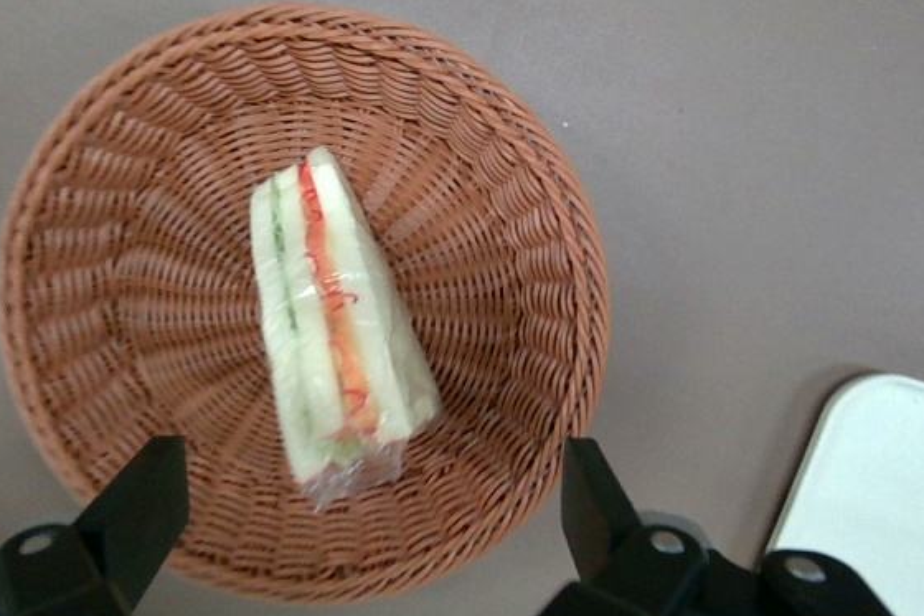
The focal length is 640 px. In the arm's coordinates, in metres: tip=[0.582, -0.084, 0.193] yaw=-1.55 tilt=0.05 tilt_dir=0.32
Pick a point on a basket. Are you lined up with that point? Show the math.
Basket: pixel (127, 308)
Spot straight below the gripper: (399, 345)
Error right in the image ≈ -0.153 m
Error up in the image ≈ -0.002 m
Image right, in the arm's axes = (cos(yaw), sin(yaw)) = (cos(-1.55), sin(-1.55)) = (0.021, -1.000)
Image up, in the arm's axes = (-sin(yaw), cos(yaw)) = (1.000, 0.021)
Move = error right * image right + error up * image up = -0.153 * (0.021, -1.000) + (-0.002) * (1.000, 0.021) = (-0.005, 0.153) m
New position = tip + move = (0.582, -0.084) + (-0.005, 0.153) = (0.577, 0.069) m
Length of the move = sqrt((-0.005)^2 + 0.153^2) = 0.153 m
Lined up (within 0.02 m)? 0.153 >= 0.02, so no
